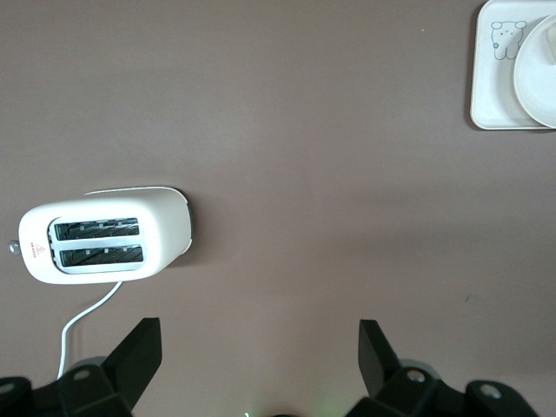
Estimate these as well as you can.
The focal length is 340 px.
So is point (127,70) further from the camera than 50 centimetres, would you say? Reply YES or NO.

YES

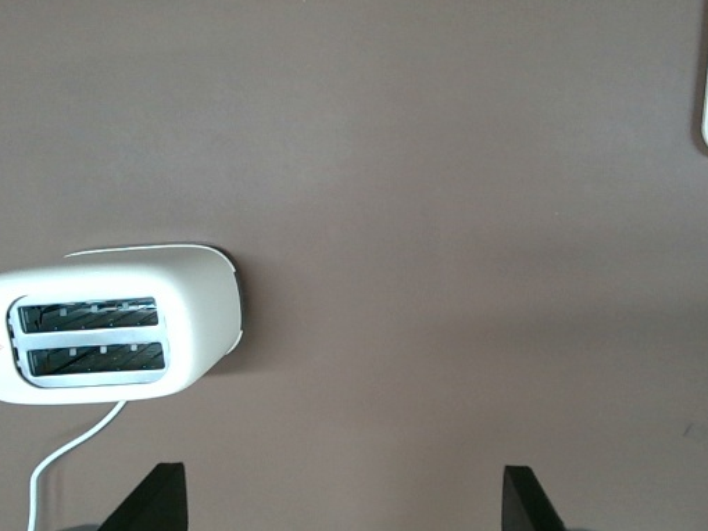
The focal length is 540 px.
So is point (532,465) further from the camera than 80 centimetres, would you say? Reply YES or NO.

NO

